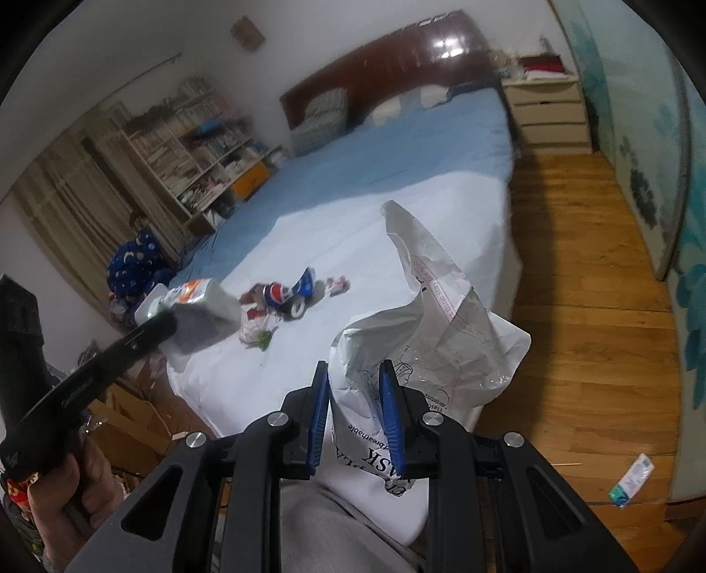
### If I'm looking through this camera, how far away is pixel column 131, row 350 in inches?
4.9 in

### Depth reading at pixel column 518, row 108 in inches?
40.9 in

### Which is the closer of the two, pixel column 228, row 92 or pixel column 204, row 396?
pixel column 204, row 396

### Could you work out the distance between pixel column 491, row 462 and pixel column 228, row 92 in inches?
130.7 in

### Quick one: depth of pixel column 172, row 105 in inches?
65.5 in

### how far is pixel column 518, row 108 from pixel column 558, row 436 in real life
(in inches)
63.5 in

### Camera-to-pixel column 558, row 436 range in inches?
19.3 in

